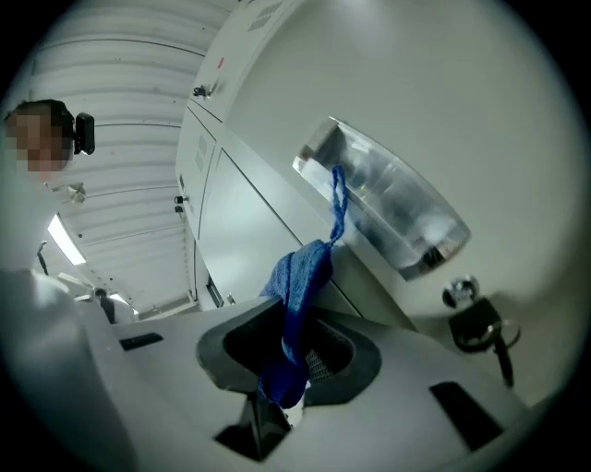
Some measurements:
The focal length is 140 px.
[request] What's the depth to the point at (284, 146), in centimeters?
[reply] 10.4
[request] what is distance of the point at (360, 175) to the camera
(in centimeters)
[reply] 7.3
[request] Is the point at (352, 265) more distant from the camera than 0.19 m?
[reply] no
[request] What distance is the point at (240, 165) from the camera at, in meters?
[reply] 0.148
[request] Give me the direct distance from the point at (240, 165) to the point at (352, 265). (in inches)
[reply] 6.1
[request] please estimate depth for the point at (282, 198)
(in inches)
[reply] 4.6
